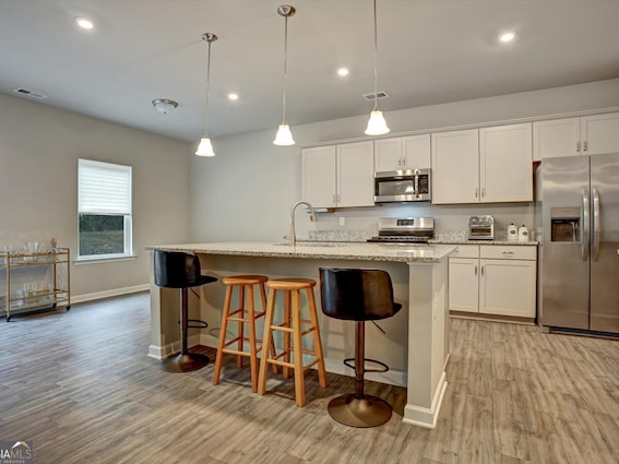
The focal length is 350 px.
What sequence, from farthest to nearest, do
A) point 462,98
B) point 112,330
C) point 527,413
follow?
point 462,98 > point 112,330 > point 527,413

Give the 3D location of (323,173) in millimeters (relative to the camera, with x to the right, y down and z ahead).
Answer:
(209, -861, 5119)

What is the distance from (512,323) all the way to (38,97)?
6.27 metres

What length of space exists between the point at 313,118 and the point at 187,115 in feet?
6.10

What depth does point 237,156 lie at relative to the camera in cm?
631

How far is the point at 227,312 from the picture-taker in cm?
248

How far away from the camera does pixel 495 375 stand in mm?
2571

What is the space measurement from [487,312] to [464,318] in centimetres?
29

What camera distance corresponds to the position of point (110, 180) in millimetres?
5496

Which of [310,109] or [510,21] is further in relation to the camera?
[310,109]

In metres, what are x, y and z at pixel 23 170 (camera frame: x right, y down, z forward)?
(-3.61, -0.77, 4.47)

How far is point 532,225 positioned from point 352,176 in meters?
2.31

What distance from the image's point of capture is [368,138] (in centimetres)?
480

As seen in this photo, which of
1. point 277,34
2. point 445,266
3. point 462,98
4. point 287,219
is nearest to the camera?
point 445,266

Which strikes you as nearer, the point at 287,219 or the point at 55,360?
the point at 55,360

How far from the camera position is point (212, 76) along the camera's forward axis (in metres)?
3.86

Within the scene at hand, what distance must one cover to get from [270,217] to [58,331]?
10.7 feet

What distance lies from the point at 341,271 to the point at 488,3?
2.30 metres

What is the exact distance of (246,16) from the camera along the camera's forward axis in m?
2.76

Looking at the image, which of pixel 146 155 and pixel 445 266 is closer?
pixel 445 266

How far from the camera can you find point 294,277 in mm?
2636

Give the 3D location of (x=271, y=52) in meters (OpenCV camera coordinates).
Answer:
(-0.36, -1.69, 3.32)

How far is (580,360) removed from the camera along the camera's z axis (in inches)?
111
